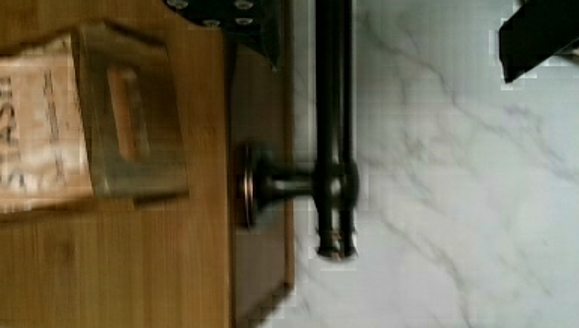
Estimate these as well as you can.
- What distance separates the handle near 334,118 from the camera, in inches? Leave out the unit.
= 10.3
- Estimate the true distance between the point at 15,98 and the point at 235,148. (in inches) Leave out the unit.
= 4.1
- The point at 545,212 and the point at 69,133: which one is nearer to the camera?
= point at 69,133
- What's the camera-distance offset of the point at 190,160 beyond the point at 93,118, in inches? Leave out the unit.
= 2.2
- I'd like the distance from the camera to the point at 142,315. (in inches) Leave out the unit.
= 10.3
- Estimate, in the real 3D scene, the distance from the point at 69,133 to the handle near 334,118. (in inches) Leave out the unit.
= 5.3
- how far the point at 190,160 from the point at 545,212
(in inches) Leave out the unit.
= 9.3
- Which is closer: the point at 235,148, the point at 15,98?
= point at 15,98
